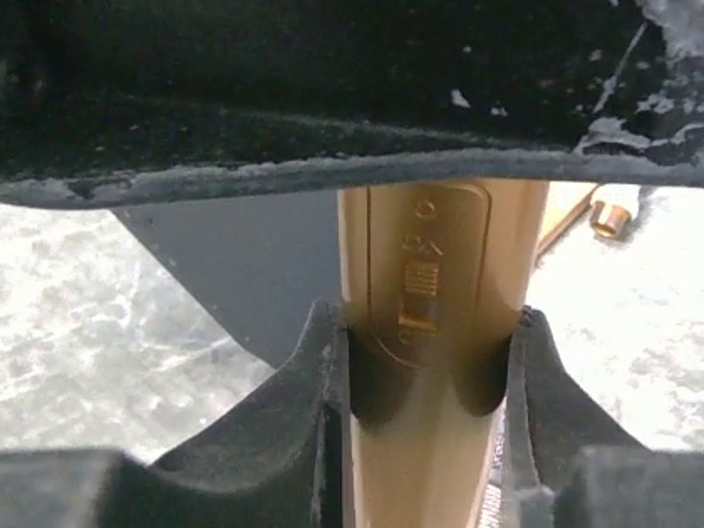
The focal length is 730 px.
- shallower of the gold handle near 426,336 and point 560,155: point 560,155
- lens-to-point 377,411 distance: 9.2 centimeters
- straight-line distance the gold handle near 426,336 to point 31,66: 6.3 centimeters
- point 34,361 behind point 106,19 (depth): 41.0 centimeters
- point 496,369 range from camera: 11.7 centimeters
